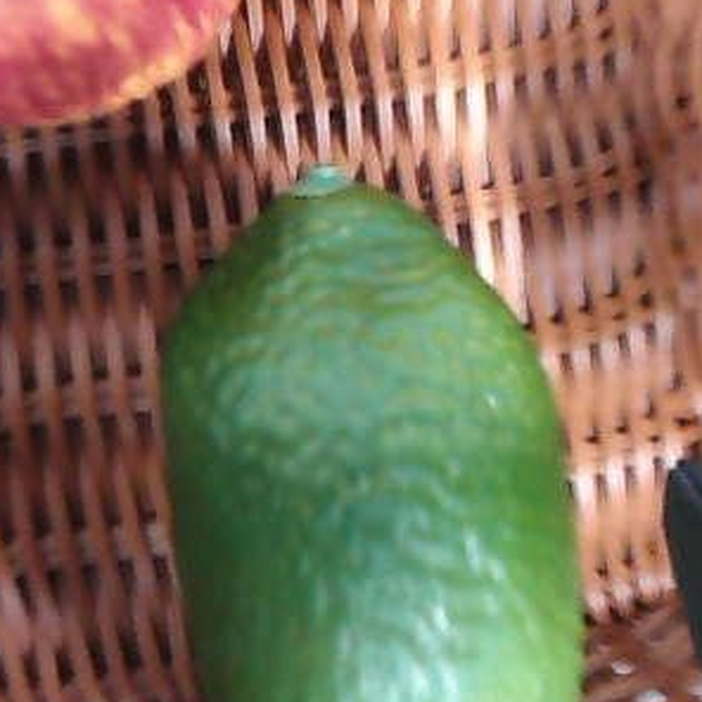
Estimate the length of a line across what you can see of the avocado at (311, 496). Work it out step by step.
Physical size ≈ 4.9 cm
Endpoints: (171, 512), (567, 468)
Size in pixels = √((567 − 171)² + (512 − 468)²) = 398 px
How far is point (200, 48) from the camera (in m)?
0.136
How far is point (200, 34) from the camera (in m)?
0.131
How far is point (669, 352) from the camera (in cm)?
18.2
